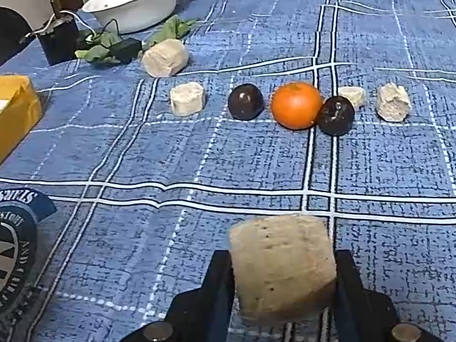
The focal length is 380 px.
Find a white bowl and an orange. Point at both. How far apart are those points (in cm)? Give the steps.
White bowl: at (142, 2), depth ≈ 42.6 cm
Orange: at (295, 104), depth ≈ 25.0 cm
Difference across the image ≈ 25.0 cm
Depth difference = 42.6 − 25.0 = 17.6 cm
Straight-line distance = √(difference across the image² + depth difference²) = √(25.0² + 17.6²) = 30.6 cm
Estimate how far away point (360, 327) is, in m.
0.078
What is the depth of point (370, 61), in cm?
32.2
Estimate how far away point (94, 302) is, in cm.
17.4
